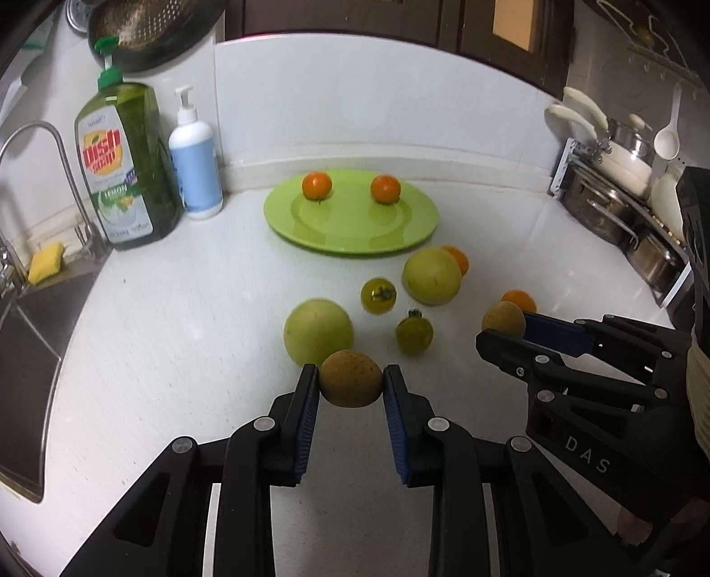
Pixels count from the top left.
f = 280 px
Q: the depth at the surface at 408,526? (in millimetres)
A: approximately 117 mm
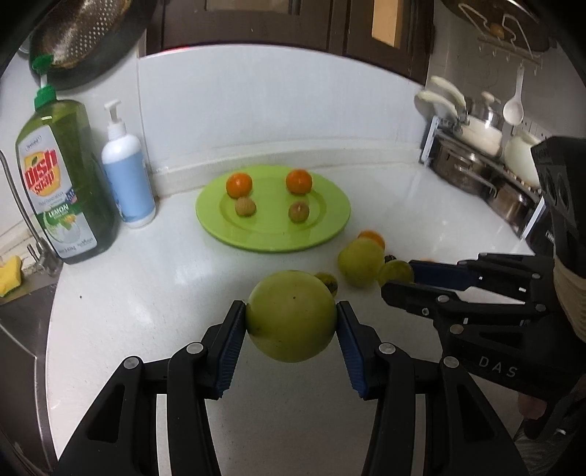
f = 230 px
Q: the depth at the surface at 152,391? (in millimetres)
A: approximately 61 mm
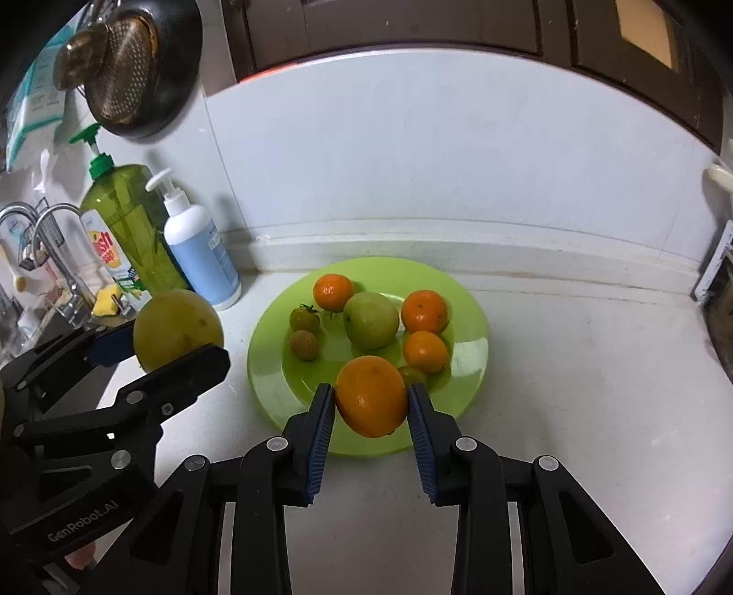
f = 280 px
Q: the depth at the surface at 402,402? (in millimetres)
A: approximately 112 mm
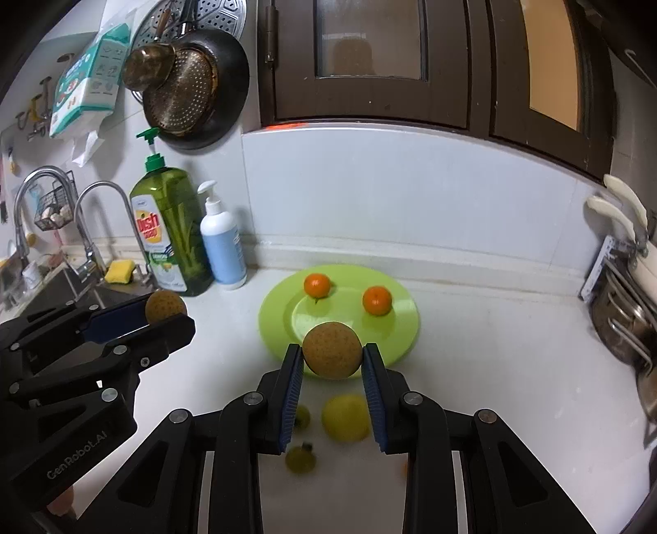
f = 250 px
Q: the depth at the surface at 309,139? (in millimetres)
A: approximately 338 mm
